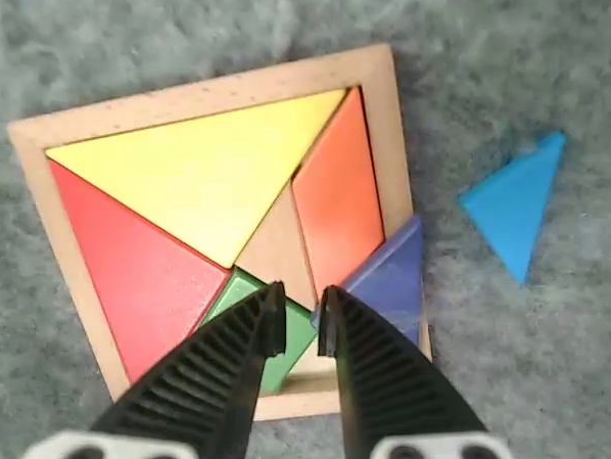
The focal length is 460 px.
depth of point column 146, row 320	17cm
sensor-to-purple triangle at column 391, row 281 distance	15cm
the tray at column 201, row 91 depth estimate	14cm
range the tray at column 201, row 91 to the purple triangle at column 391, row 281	9cm
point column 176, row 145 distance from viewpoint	15cm
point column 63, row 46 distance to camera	15cm
